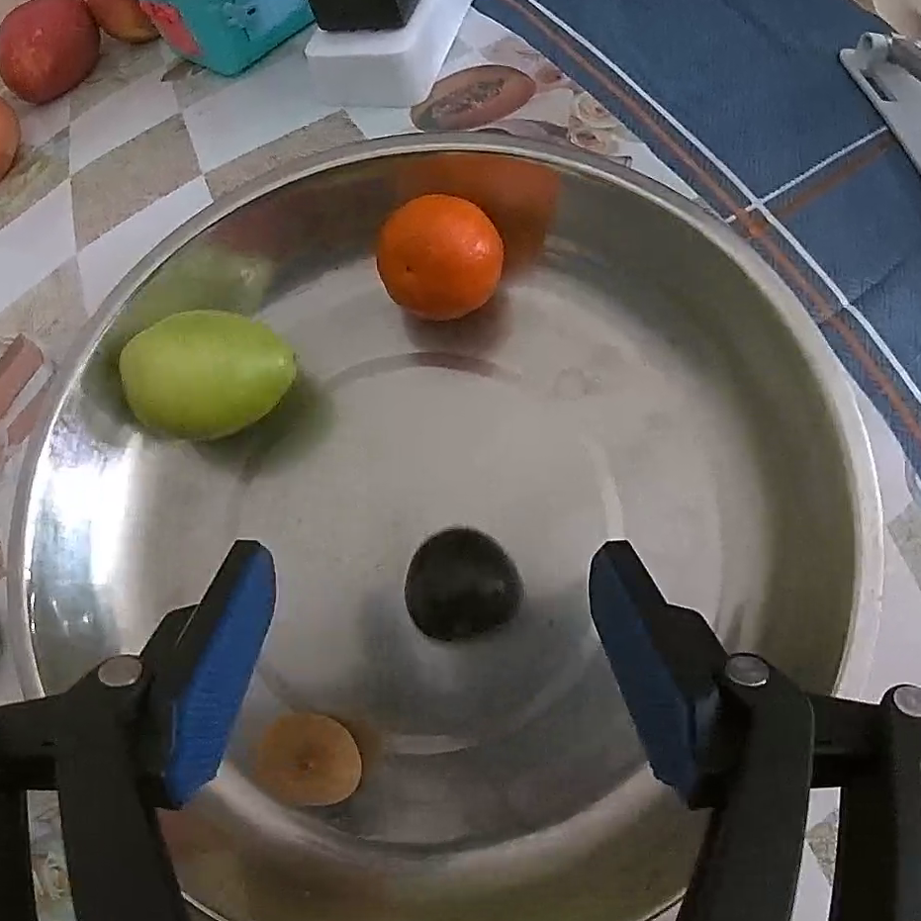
If a vertical crop line were drawn between the dark round fruit at (466, 589) and the green mango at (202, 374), which side, right or left, should you keep to retain the dark round fruit at (466, 589)?
Answer:
right
Poking the green mango so it moves toward the image's vertical centre line: left or right side?
Answer:
left
If a horizontal line swept up the image from its bottom edge, which would it touch first, the green mango or the dark round fruit at (466, 589)?
Answer:
the dark round fruit
Sliding the camera sideways to get the steel bowl at (641, 388) out of the shot quickest, which way should it move, right or left?
Answer:
left
Hooking the steel bowl at (641, 388) and towing it rightward across the picture would take it which way, away from the centre or toward the centre?
Answer:
away from the centre
